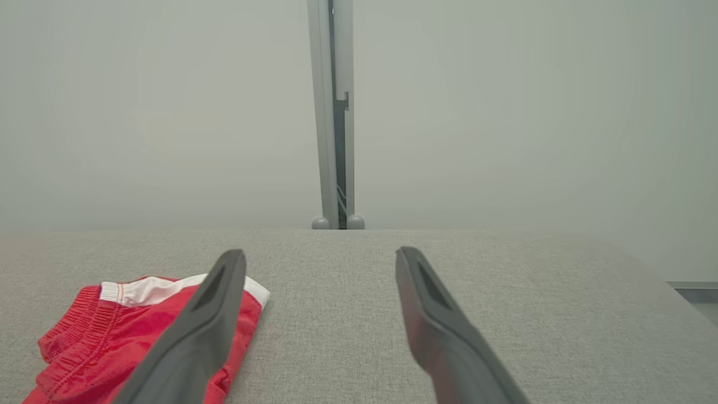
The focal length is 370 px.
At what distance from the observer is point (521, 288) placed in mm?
398

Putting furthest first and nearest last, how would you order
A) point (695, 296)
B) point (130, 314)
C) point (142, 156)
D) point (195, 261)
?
1. point (695, 296)
2. point (142, 156)
3. point (195, 261)
4. point (130, 314)

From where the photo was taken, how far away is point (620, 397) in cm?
28.1

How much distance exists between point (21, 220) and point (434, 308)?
1.096m

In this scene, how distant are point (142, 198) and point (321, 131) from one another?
0.429m

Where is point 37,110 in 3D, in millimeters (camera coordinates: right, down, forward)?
(-658, -191, 701)

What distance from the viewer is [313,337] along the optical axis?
1.050 feet

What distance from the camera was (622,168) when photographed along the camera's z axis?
2.570 ft

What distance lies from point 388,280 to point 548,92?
0.524 meters

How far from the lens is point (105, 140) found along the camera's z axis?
735 mm

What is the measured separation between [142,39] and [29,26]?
220 millimetres

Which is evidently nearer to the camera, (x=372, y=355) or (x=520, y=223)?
(x=372, y=355)

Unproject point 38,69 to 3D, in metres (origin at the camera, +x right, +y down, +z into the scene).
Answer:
(-0.624, -0.262, 0.670)

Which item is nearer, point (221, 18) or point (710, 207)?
point (221, 18)

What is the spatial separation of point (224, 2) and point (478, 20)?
0.435 meters

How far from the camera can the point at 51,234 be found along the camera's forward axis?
52.3cm

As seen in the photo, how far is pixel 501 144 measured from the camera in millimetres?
764

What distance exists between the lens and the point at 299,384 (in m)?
0.276

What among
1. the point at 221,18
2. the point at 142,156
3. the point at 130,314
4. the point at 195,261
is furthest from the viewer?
the point at 142,156

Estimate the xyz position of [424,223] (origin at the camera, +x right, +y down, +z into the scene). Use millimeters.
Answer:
(140, 47, 840)

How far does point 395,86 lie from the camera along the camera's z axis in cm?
71.9

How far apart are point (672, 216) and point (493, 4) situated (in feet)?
1.897

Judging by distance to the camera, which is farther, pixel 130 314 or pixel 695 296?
pixel 695 296
